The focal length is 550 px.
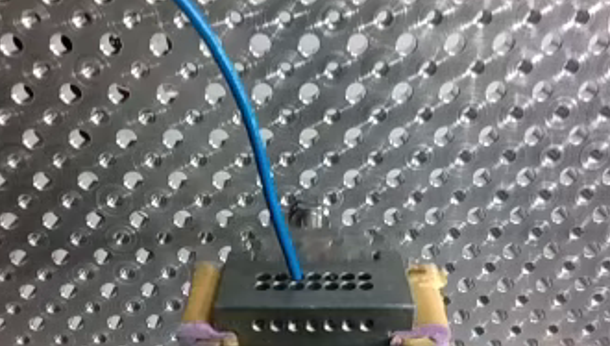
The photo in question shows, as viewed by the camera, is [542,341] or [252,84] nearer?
[252,84]

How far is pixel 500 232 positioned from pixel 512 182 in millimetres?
27

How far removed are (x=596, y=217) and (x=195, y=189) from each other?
7.73 inches

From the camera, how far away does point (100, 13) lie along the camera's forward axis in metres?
0.235

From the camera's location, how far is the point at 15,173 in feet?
0.851

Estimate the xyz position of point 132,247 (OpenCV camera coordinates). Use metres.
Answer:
(-0.086, 0.037, 0.275)

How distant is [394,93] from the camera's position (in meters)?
0.249

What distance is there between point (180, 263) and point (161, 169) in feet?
0.168

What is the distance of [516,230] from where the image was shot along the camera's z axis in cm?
27.6

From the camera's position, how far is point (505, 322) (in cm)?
29.8

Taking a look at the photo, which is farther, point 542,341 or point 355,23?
point 542,341

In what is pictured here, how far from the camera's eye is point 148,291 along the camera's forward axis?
288mm

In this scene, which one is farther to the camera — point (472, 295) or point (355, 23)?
point (472, 295)

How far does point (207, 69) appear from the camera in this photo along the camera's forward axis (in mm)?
244

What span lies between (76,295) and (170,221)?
0.217ft

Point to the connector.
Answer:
(313, 302)

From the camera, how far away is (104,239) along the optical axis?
27.3 cm

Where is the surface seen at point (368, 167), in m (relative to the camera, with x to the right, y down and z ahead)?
(0.030, -0.003, 0.262)
